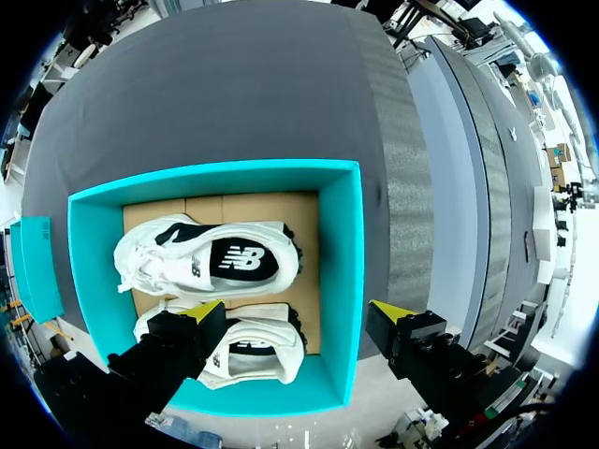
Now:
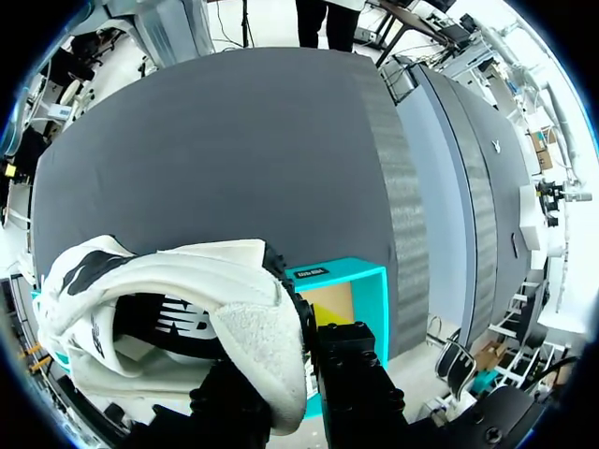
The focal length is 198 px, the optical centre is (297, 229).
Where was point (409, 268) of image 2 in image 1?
[406, 227]
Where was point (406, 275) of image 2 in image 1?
[402, 235]
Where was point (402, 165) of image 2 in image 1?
[401, 102]
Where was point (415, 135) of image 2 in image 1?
[424, 104]
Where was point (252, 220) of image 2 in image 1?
[202, 128]
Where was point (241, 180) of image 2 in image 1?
[204, 91]
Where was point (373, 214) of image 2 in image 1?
[359, 141]
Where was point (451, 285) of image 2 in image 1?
[455, 277]
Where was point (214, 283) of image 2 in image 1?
moved
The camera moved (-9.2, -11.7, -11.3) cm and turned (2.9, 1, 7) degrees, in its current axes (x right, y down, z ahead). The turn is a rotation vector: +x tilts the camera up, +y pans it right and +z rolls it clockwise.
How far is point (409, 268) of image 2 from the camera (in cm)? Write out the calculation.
In image 1: (406, 227)
Lens distortion: too large to triangulate
Estimated depth ≈ 45.1 cm
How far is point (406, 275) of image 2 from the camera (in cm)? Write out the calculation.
In image 1: (402, 235)
Lens distortion: too large to triangulate
Estimated depth ≈ 44.9 cm
